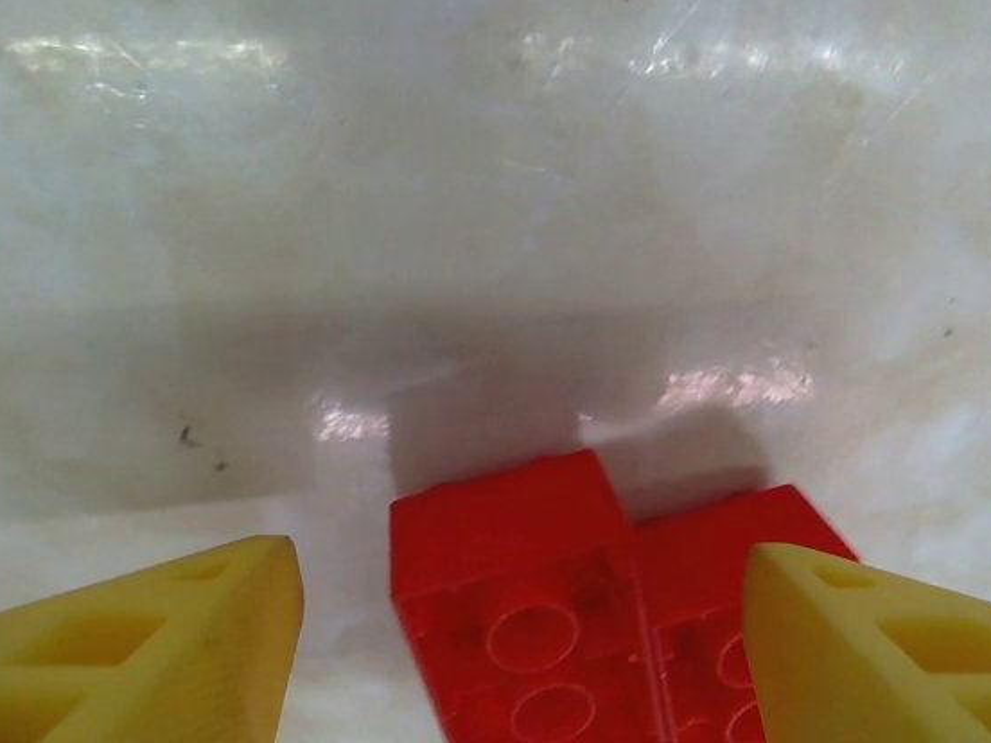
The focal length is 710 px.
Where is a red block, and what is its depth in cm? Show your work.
Location: (514, 562)
Endpoints: (403, 625), (638, 593)
Apparent size = √((638 − 403)² + (625 − 593)²) = 237 px
Physical size ≈ 3.1 cm
Depth = focal length × physical size ÷ apparent size = 710 × 3.1 ÷ 237 = 9.3 cm
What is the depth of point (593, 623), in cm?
9.8
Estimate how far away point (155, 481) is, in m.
0.102
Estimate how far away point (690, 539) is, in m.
0.110
